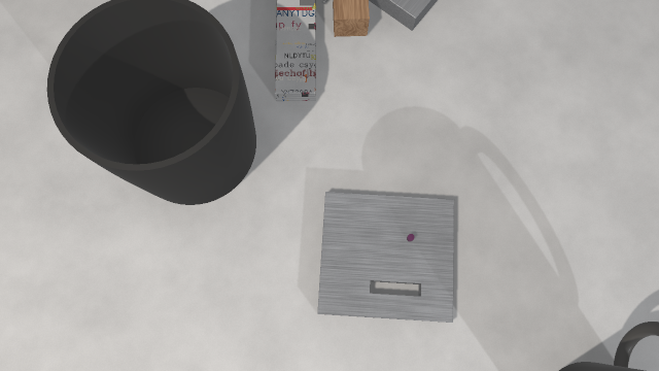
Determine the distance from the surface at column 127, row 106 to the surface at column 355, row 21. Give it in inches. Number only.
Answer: 8.3
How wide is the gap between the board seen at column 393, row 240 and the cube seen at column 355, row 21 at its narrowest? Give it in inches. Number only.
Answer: 6.0
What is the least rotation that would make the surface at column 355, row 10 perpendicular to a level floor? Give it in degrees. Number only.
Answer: 90
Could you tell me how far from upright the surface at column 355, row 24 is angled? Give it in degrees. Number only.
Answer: 1
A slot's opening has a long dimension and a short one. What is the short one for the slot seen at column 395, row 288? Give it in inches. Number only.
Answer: 0.4
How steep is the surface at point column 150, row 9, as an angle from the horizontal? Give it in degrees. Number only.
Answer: 89
